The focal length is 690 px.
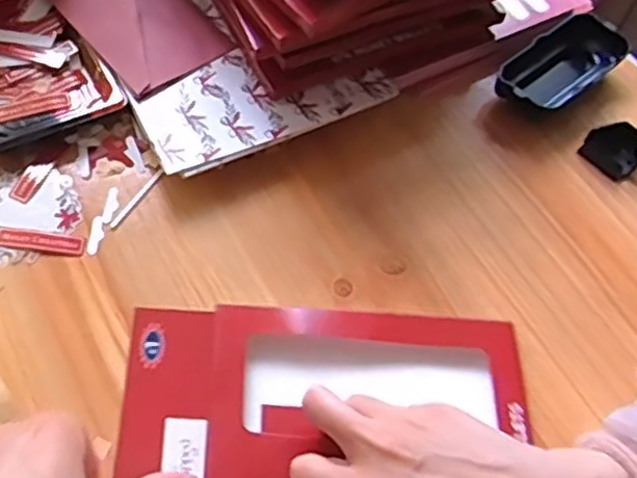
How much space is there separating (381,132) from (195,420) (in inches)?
9.81

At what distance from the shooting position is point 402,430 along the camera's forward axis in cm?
35.6

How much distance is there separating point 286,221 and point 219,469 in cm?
17.0

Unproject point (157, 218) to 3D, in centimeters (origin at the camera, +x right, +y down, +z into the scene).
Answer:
(-11.0, -1.4, 46.2)

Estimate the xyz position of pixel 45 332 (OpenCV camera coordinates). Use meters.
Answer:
(-0.170, 0.058, 0.410)

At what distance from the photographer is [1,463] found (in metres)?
0.271

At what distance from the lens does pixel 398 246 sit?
0.479 metres

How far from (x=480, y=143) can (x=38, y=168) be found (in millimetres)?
324

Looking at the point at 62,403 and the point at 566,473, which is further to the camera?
the point at 62,403

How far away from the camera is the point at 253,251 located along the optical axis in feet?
1.513

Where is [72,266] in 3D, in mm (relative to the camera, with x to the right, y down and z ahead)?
(-161, 18, 435)

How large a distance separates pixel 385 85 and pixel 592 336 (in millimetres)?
220

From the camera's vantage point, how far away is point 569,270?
1.617 ft

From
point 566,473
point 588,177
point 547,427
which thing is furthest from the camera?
point 588,177

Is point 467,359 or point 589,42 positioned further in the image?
point 589,42

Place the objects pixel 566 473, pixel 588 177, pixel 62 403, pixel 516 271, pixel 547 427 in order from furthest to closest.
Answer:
pixel 588 177, pixel 516 271, pixel 547 427, pixel 62 403, pixel 566 473

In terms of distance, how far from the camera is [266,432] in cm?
39.6

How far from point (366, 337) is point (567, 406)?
124mm

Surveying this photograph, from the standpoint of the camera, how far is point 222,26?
533 millimetres

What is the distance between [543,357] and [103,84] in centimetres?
35.6

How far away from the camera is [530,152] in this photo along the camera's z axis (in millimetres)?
541

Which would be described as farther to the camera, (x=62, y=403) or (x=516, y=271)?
(x=516, y=271)

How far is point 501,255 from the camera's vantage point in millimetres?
491
